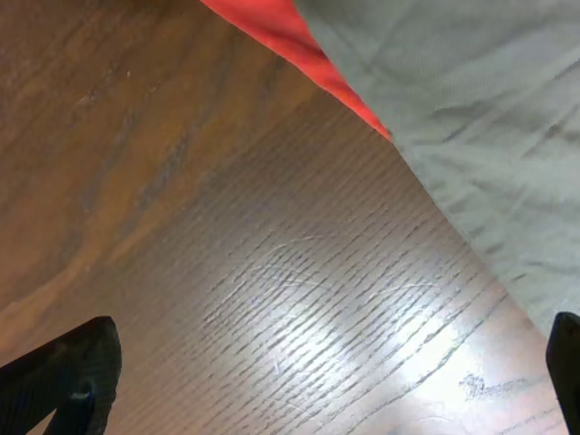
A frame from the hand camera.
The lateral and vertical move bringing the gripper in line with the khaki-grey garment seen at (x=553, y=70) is 9.9 centimetres to the right and 4.0 centimetres up.
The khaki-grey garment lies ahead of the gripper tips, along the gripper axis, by 12.7 centimetres.
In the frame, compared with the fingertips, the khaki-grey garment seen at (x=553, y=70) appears higher.
